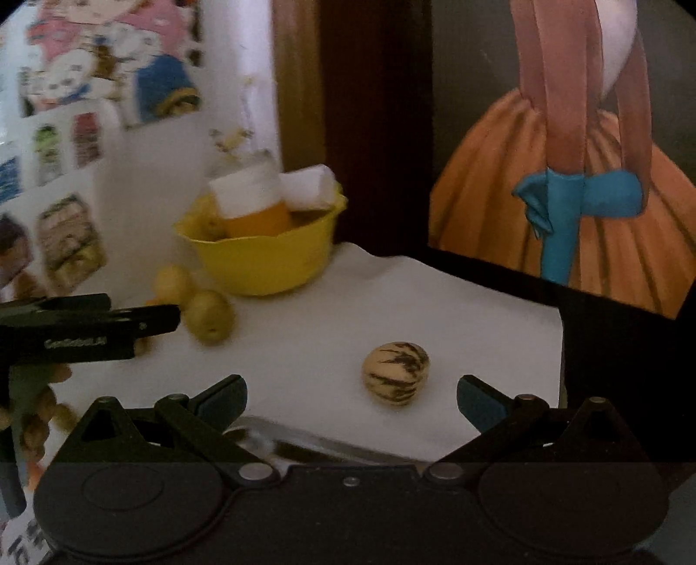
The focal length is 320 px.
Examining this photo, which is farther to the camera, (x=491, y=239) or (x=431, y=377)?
(x=491, y=239)

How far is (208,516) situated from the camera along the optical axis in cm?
4.0

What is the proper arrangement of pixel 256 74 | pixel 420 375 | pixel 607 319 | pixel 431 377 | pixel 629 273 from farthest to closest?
pixel 607 319, pixel 629 273, pixel 256 74, pixel 431 377, pixel 420 375

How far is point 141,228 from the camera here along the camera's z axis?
1.118ft

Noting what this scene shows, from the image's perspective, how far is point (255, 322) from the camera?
34.8 cm

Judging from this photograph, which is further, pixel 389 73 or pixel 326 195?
pixel 389 73

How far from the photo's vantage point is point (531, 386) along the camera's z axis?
0.259m

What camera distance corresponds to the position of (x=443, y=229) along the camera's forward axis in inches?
24.52

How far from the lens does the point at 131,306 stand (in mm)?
352

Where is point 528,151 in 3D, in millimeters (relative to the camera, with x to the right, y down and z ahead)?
(300, -251, 451)

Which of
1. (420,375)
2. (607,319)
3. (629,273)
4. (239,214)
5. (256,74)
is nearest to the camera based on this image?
(420,375)

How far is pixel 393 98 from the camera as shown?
513mm

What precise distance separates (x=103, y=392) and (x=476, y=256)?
0.650 metres

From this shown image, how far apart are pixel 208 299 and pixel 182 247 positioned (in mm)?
159

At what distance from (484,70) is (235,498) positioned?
0.603 m

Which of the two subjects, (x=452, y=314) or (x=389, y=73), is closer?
(x=452, y=314)

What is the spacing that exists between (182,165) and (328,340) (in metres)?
0.305

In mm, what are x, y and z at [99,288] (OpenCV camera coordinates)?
(-302, -13, 302)

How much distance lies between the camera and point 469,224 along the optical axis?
588mm

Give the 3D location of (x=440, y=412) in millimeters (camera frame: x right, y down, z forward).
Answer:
(72, 92, 248)

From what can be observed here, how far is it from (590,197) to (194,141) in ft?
2.075

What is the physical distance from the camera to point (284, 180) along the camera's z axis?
37.1cm

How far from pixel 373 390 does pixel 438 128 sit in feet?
1.583
